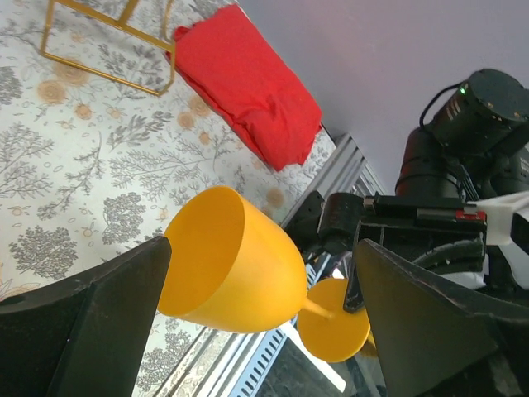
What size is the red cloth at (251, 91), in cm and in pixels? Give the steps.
Physical size ~ 30.6 cm
Endpoints: (196, 24), (306, 157)
Size in the image = sqrt((306 - 196)**2 + (157 - 24)**2) = 173 px
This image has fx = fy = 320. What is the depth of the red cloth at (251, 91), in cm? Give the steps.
Distance from the camera = focal length * physical size / size in the image = 320 * 30.6 / 173 = 56.6 cm
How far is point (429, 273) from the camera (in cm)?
10.0
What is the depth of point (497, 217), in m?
0.256
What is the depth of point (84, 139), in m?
0.402
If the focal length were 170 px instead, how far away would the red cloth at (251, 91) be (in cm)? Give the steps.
Distance from the camera = focal length * physical size / size in the image = 170 * 30.6 / 173 = 30.1 cm
